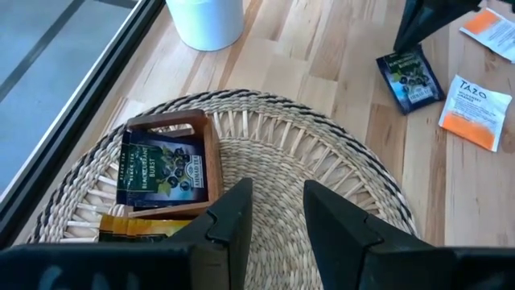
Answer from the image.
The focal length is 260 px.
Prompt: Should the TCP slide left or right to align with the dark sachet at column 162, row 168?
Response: left

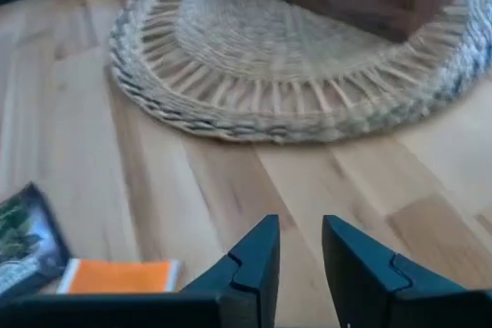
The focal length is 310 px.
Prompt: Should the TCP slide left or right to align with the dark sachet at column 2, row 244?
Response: left

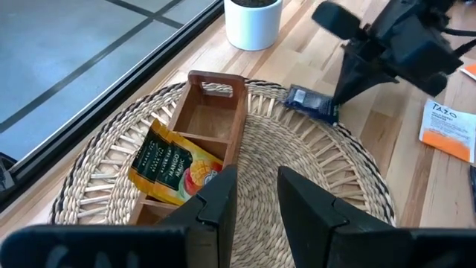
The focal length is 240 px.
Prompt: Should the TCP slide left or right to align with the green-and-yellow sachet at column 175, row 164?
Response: left

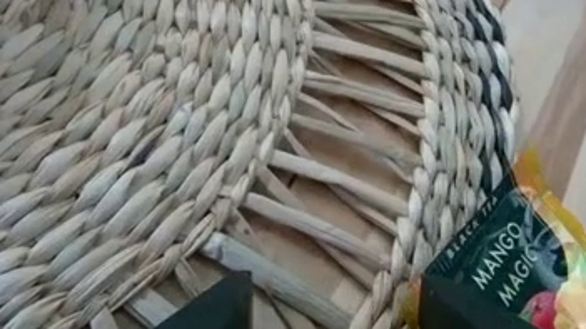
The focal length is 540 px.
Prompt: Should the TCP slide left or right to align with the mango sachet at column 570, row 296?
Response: right

